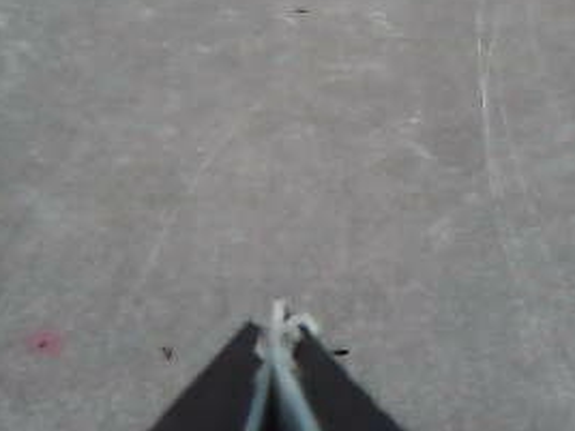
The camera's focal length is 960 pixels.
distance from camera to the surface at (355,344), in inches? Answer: 11.9 in from the camera.
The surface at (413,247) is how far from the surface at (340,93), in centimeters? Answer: 10.8 cm
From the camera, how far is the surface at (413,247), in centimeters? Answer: It's 34.2 cm away.
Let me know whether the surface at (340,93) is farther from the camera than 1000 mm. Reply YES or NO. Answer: NO
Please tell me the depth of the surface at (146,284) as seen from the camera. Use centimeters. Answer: The camera is 31.6 cm from the surface at (146,284).
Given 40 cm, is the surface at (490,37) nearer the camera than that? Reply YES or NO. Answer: NO
